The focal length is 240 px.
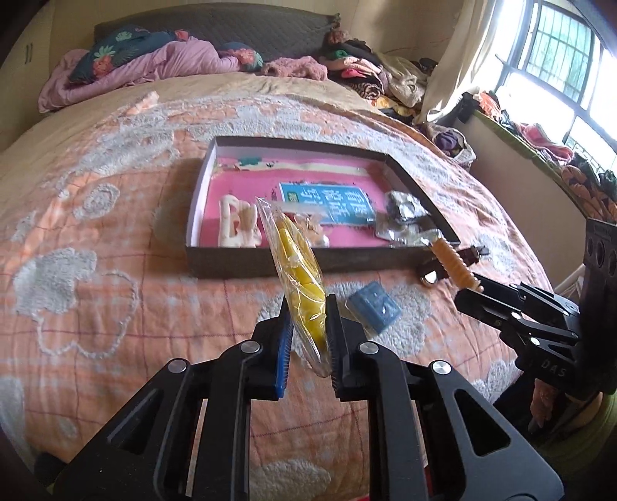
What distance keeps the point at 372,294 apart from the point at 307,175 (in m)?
0.21

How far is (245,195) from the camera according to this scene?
27.8 centimetres

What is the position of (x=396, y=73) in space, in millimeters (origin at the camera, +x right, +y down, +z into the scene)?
(664, -1296, 1346)

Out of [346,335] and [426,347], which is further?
[426,347]

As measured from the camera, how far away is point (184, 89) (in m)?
0.71

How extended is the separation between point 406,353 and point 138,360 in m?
0.23

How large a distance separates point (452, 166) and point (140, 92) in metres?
1.27

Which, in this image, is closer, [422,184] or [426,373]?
[426,373]

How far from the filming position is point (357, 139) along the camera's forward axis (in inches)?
20.66

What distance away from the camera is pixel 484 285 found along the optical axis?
157 millimetres

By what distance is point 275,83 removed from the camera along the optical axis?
0.93m

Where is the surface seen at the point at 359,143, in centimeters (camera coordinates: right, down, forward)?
(11.9, -23.7, 50.7)

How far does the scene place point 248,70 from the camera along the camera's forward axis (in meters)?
1.14

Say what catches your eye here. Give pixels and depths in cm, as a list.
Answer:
- small blue box [373,310]: 19.0 cm
- dark shallow box [246,261]: 18.9 cm

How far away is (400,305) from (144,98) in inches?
31.52

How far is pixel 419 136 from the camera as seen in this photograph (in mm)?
666

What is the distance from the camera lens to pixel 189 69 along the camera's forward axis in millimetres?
944

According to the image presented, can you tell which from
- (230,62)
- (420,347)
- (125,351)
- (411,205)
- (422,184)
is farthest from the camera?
(230,62)
